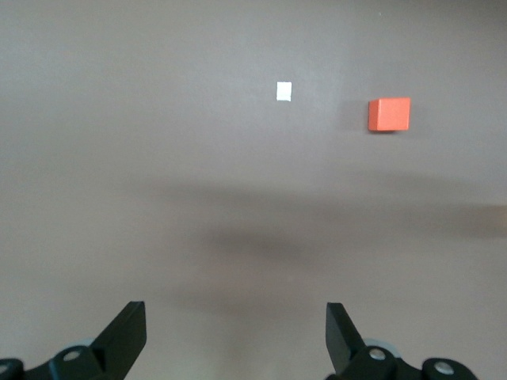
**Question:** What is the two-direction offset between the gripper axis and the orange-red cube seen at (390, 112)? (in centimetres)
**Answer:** 22.0 to the right / 16.0 up

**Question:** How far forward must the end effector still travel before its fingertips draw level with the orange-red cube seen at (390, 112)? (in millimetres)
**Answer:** 330

